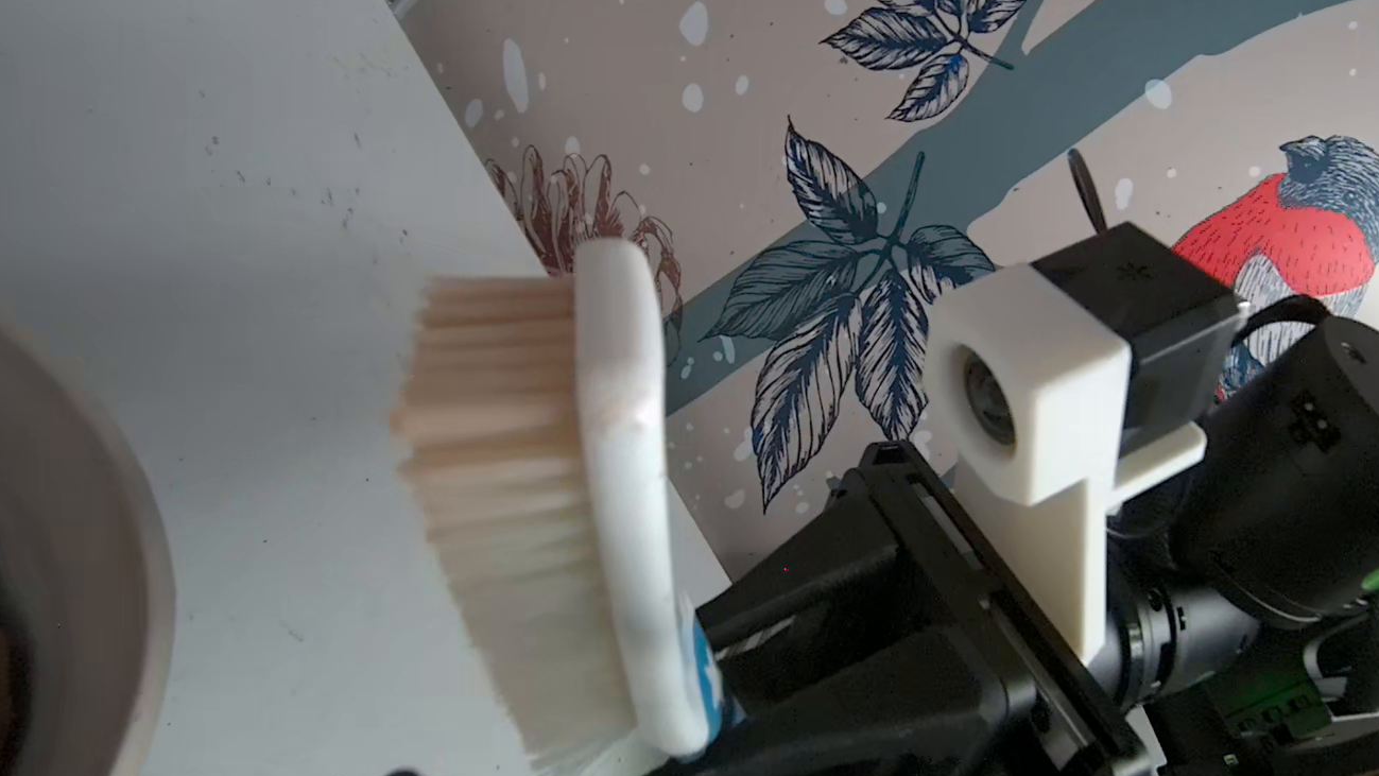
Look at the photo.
Q1. Wider than 0.04 metres? I mean the white scrub brush at (617, 495).
1) Yes 2) No
A1. 2)

Q2. Check the length of the white scrub brush at (617, 495).
1) 0.07 metres 2) 0.04 metres
A2. 1)

